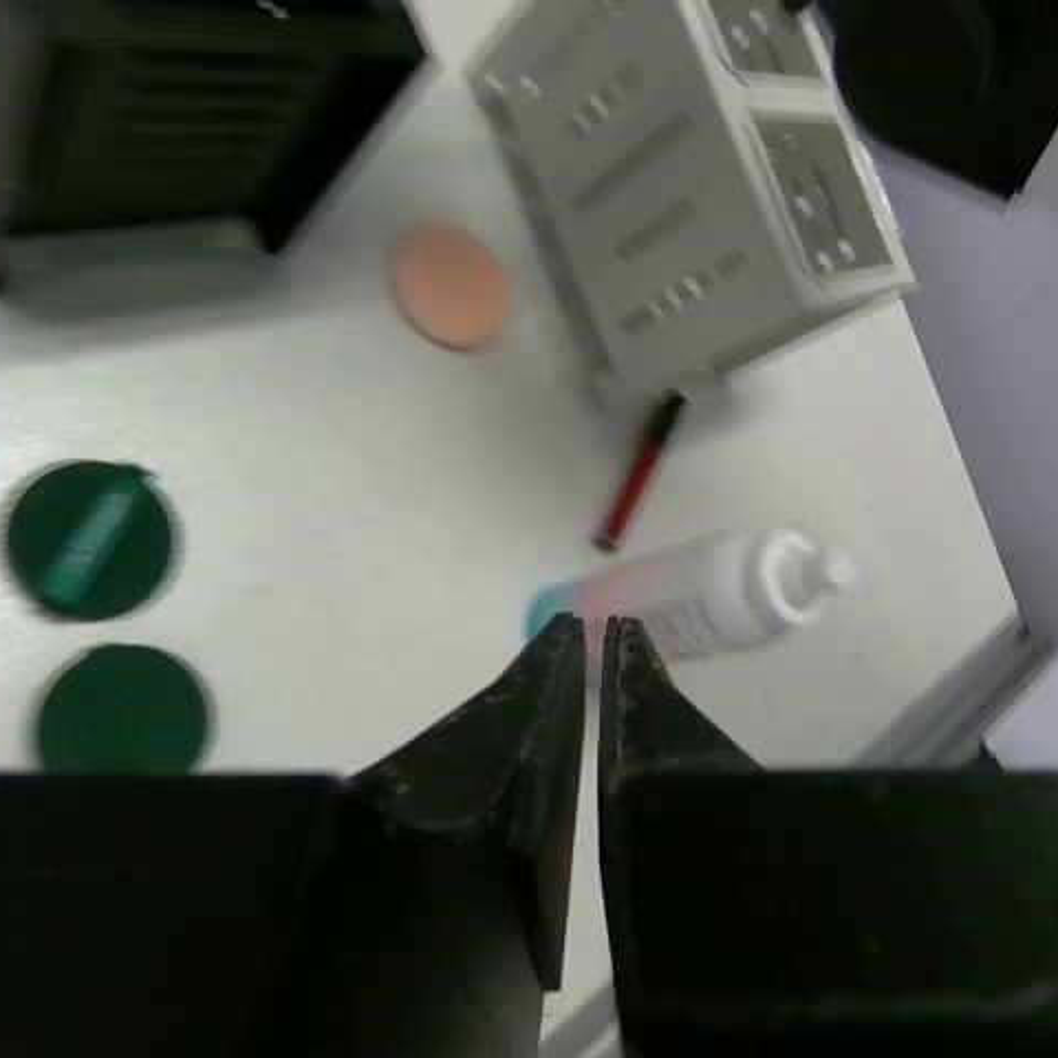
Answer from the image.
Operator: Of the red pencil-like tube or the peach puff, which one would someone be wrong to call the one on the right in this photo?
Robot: The peach puff.
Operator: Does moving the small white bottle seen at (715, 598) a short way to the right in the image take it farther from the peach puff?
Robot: Yes.
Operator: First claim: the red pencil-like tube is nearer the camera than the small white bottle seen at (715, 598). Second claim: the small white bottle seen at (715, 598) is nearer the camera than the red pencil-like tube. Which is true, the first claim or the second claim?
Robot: The second claim.
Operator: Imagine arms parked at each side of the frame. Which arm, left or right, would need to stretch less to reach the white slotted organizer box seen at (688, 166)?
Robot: Right.
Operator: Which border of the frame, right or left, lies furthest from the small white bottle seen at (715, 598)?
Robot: Left.
